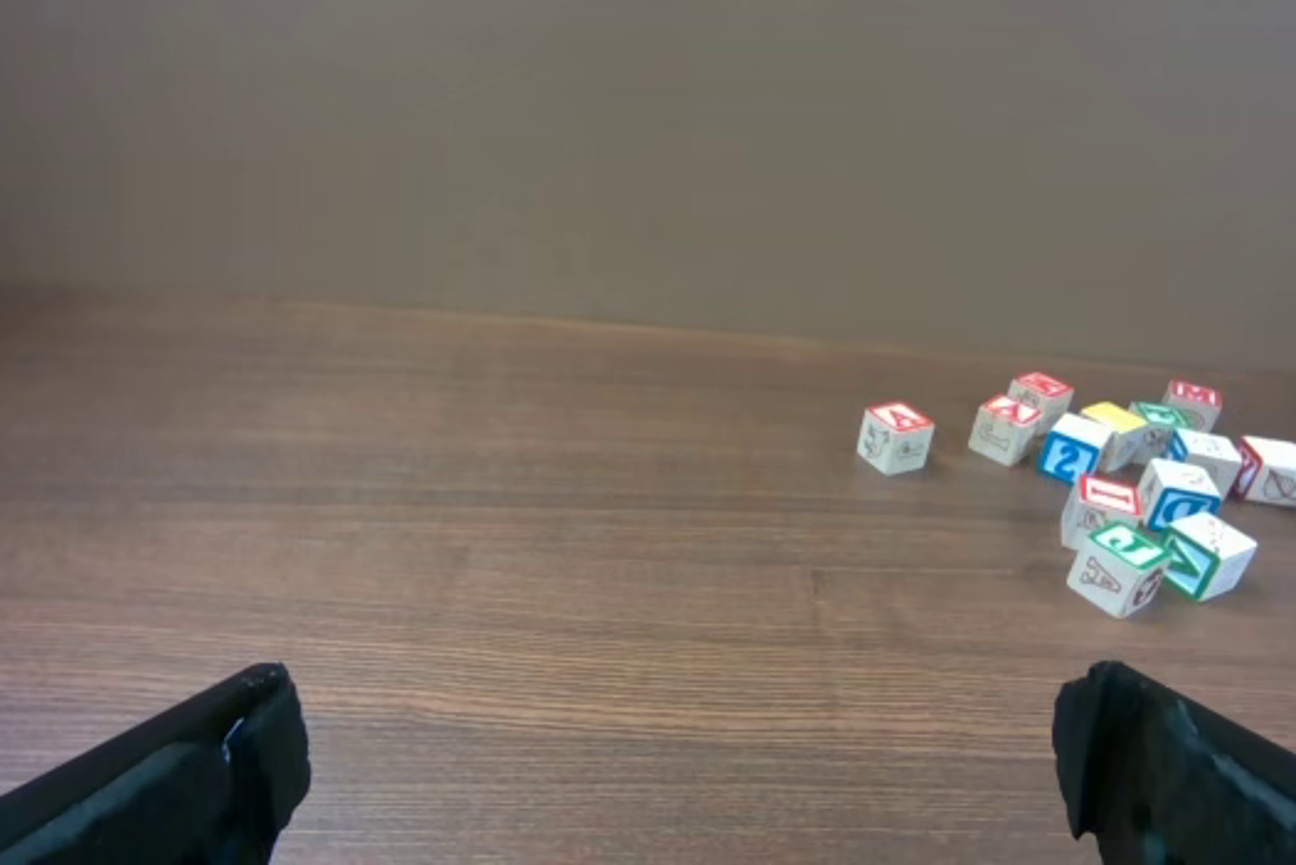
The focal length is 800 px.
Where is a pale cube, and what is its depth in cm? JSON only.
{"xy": [1275, 479], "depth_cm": 46.7}
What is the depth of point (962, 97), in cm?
54.9
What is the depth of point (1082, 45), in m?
0.532
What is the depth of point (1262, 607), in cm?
39.2
